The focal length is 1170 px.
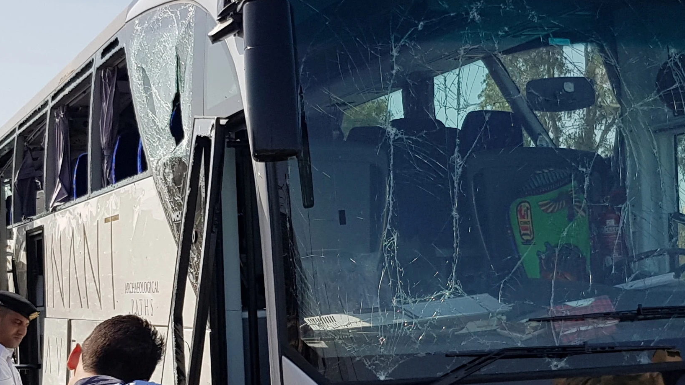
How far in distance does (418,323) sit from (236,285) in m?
0.88

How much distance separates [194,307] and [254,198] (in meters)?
0.57

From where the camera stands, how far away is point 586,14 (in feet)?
16.8

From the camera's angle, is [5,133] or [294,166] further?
[5,133]

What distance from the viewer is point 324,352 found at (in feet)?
14.3

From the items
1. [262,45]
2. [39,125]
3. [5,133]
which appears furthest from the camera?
[5,133]

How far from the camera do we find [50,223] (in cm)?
870

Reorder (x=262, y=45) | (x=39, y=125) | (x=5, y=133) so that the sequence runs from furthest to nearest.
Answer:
1. (x=5, y=133)
2. (x=39, y=125)
3. (x=262, y=45)

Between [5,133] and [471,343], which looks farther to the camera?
[5,133]

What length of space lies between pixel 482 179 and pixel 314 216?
708 millimetres

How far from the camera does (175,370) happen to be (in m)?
5.37

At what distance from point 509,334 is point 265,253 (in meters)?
0.99

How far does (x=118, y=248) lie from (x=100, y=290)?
1.51 ft

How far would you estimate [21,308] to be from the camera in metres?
5.75

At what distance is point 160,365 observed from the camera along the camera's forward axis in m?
5.66

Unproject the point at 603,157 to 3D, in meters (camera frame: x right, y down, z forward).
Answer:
(1.09, -0.15, 4.89)

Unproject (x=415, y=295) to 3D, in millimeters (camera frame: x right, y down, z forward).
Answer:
(278, 392, 4454)

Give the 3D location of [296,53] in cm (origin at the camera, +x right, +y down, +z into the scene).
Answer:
(-18, -55, 472)

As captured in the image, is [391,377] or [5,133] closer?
[391,377]

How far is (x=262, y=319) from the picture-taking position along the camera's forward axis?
192 inches

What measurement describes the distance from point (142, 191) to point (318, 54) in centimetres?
180

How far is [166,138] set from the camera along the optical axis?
19.0ft

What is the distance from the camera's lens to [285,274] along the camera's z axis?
449 cm
